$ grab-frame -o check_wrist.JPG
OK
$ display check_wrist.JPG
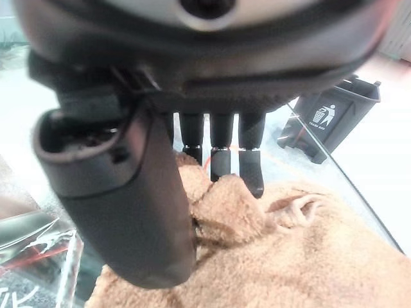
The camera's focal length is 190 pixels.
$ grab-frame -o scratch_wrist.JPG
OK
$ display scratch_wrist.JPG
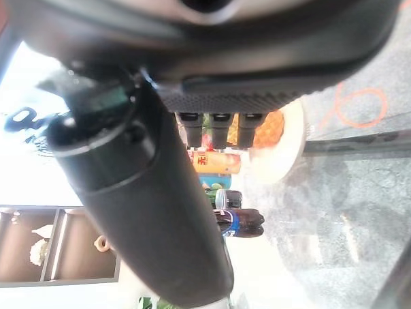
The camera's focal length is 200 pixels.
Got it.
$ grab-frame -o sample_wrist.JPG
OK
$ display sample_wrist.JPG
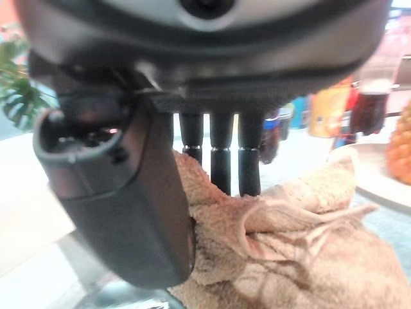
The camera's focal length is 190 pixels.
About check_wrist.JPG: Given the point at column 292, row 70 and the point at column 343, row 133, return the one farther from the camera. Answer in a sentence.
Looking at the point at column 292, row 70 and the point at column 343, row 133, the one further back is the point at column 343, row 133.
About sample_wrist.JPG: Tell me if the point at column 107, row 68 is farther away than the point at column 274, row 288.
no
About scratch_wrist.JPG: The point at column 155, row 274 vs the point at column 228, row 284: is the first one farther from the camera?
no
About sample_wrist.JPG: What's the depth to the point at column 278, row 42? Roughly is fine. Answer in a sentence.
The point at column 278, row 42 sits 45 millimeters from the camera.
